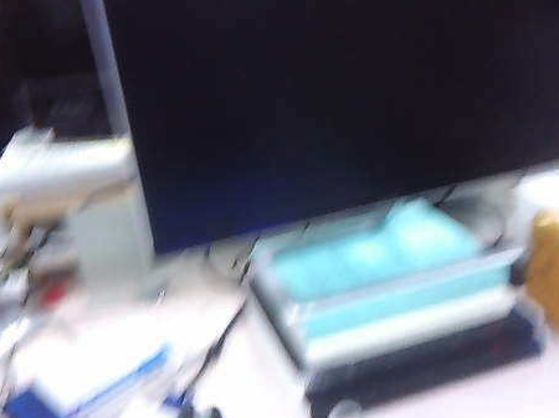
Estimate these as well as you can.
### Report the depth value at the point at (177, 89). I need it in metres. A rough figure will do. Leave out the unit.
0.50

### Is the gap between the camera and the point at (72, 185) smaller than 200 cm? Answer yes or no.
yes

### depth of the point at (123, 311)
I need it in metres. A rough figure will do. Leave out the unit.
0.80

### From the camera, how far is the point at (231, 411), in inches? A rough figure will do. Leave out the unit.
25

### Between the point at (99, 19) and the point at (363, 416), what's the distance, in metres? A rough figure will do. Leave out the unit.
0.47

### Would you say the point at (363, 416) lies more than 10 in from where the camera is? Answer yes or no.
yes

